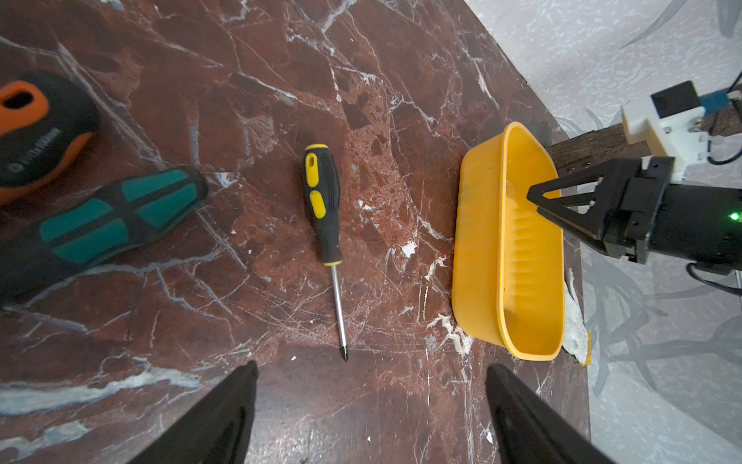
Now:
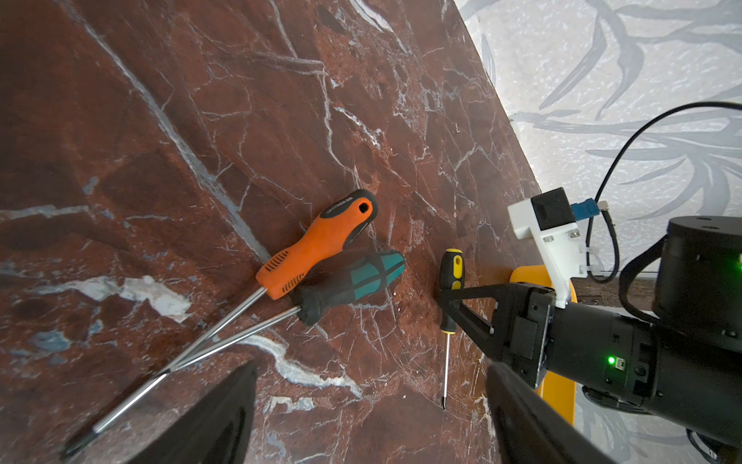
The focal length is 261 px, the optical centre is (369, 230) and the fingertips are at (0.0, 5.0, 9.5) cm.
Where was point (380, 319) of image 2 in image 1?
[209, 274]
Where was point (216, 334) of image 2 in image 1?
out of view
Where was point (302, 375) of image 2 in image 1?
[40, 397]
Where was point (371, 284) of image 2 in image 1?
[102, 232]
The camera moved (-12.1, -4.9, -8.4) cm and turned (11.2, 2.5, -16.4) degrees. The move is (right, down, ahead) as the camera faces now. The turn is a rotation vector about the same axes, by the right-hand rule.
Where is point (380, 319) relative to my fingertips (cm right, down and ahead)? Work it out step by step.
Match in image 1: (209, 274)
Lens distortion: small
Corrected for the turn = (209, 274) rotated by (-11.2, -2.5, 16.4) degrees = (173, 277)
Parallax in x = 173 - 380 = -207 px
Pixels from centre = 173 - 369 = -196 px
Depth = (focal length · move right - pixels from centre · move ahead) / parallax = (261 · (-12.1) - (-196) · (-8.4)) / (-207) = (-3158.1 - 1646.4) / (-207) = -4804.5 / (-207) = 23.2 cm
Right of the camera ≈ 1.0 cm
Down from the camera ≈ 7.4 cm
Offset = (right, down, depth) - fingertips = (1.0, 7.4, 23.2) - (0.0, 5.0, 9.5) = (1.0, 2.4, 13.7) cm
Is that point where the fingertips would close? no
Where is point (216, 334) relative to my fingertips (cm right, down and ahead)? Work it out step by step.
Match in image 1: out of view, so can't triangulate
Depth by eye ≈ 14.2 cm
Right of the camera ≈ -8.3 cm
Down from the camera ≈ 5.3 cm
Offset = (right, down, depth) - fingertips = (-8.3, 5.3, 14.2) - (0.0, 5.0, 9.5) = (-8.3, 0.3, 4.7) cm
Is that point where the fingertips would close? no
